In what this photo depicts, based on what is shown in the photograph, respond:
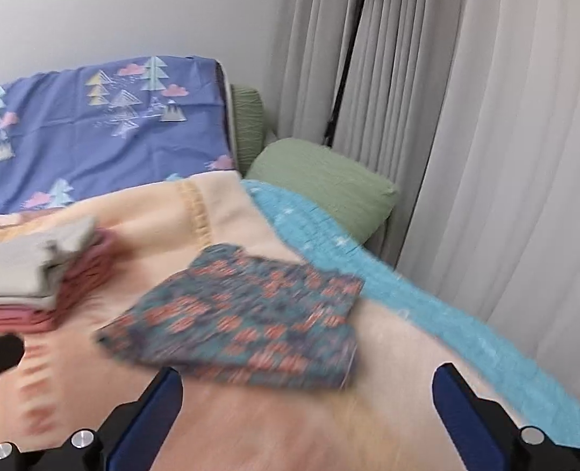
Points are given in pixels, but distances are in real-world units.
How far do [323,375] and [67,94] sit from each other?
1148mm

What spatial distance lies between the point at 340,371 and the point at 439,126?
0.75 metres

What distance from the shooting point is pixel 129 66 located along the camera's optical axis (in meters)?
0.95

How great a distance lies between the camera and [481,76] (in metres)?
0.64

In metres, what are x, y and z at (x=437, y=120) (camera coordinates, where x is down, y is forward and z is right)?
(-0.326, 0.798, 0.394)

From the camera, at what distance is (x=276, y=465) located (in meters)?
0.17

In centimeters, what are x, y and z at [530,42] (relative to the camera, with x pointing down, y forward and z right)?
(-46.9, 49.9, 52.5)

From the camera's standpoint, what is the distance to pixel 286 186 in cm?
88.3

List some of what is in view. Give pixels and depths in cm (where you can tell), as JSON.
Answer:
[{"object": "turquoise blanket", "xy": [422, 315]}, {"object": "floral garment", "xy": [245, 326], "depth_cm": 27.7}, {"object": "green pillow", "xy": [326, 180], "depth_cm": 80.8}, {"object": "curtain", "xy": [530, 143], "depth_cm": 55.9}]

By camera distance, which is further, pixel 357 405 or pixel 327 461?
pixel 357 405

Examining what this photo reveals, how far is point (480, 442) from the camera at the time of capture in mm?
62

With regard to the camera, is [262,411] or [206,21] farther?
[206,21]

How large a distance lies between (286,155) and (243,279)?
0.68 metres

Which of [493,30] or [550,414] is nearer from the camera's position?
[550,414]

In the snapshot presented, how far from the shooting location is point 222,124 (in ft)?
3.54

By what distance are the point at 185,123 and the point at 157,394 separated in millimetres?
1068

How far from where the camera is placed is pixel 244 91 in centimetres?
119.0

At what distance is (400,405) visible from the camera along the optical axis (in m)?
0.22
